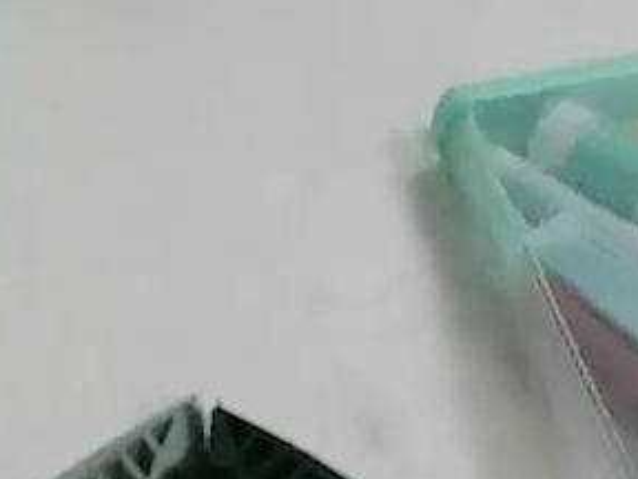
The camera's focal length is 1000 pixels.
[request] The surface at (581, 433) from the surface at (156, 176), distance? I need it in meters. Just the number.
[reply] 0.144
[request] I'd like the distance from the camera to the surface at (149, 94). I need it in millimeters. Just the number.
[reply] 324
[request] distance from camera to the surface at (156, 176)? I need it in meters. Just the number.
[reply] 0.298
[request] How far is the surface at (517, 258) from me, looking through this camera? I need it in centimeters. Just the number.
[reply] 25.6
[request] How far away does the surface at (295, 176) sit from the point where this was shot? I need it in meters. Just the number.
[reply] 0.290
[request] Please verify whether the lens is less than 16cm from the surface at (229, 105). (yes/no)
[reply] no
